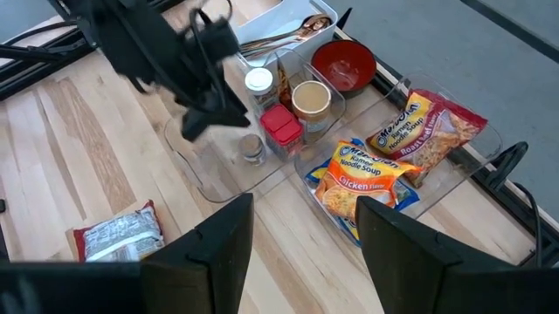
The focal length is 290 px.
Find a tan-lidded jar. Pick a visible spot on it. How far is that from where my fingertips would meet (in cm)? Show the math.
Where the fingertips would meet: at (307, 206), depth: about 10.9 cm
Tan-lidded jar: at (311, 97), depth: about 42.8 cm
Ahead = object depth - fingertip depth = 42.8 - 10.9 = 31.9 cm
Right of the fingertips: about 3.7 cm
Down from the fingertips: about -11.1 cm
Total distance = sqrt(ahead^2 + right^2 + down^2) = sqrt(31.9^2 + 3.7^2 + (-11.1)^2) = 34.0 cm
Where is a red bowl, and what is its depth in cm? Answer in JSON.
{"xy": [344, 62], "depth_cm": 53.2}
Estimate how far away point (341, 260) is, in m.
0.444
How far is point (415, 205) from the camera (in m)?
0.461
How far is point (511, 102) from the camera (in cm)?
144.6
